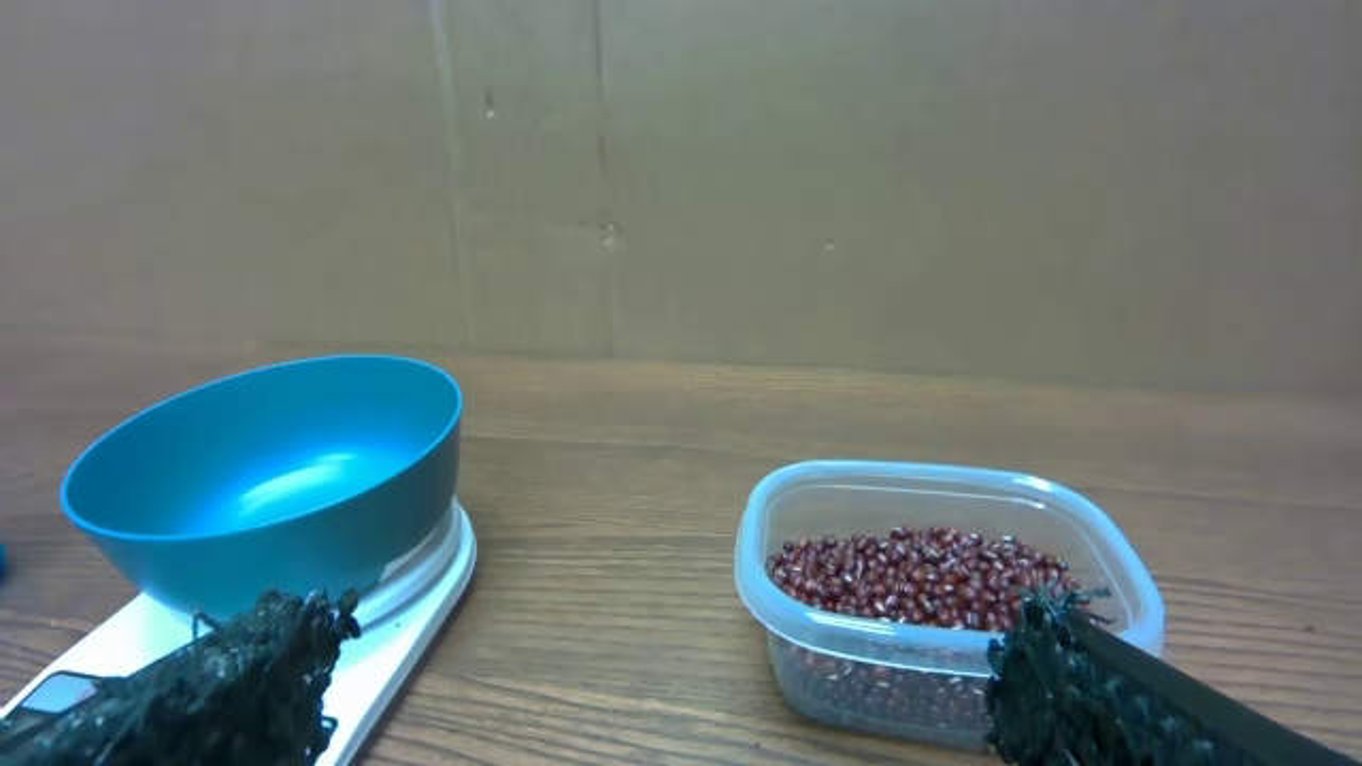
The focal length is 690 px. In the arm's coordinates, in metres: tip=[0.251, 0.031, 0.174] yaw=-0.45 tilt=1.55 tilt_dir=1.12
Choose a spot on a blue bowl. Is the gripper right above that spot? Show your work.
Blue bowl: at (271, 486)
Spot straight below the gripper: below the image
Gap right in the image ≈ -0.230 m
Gap up in the image ≈ 0.249 m
Image right, in the arm's axes = (cos(yaw), sin(yaw)) = (cos(-0.45), sin(-0.45)) = (0.900, -0.435)
Image up, in the arm's axes = (-sin(yaw), cos(yaw)) = (0.435, 0.900)
Move = gap right × image right + gap up × image up = -0.230 × (0.900, -0.435) + 0.249 × (0.435, 0.900) = (-0.099, 0.324) m
Target = tip + move = (0.251, 0.031) + (-0.099, 0.324) = (0.152, 0.355) m
Length of the move = √((-0.099)² + 0.324²) = 0.339 m
Lined up (within 0.02 m)? 0.339 ≥ 0.02, so no
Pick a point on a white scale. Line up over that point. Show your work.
White scale: at (405, 609)
Spot straight below the gripper: below the image
Gap right in the image ≈ -0.132 m
Gap up in the image ≈ 0.174 m
Image right, in the arm's axes = (cos(yaw), sin(yaw)) = (cos(-0.45), sin(-0.45)) = (0.900, -0.435)
Image up, in the arm's axes = (-sin(yaw), cos(yaw)) = (0.435, 0.900)
Move = gap right × image right + gap up × image up = -0.132 × (0.900, -0.435) + 0.174 × (0.435, 0.900) = (-0.043, 0.214) m
Target = tip + move = (0.251, 0.031) + (-0.043, 0.214) = (0.208, 0.245) m
Length of the move = √((-0.043)² + 0.214²) = 0.218 m
Lined up to begin with (within 0.02 m)? 0.218 ≥ 0.02, so no
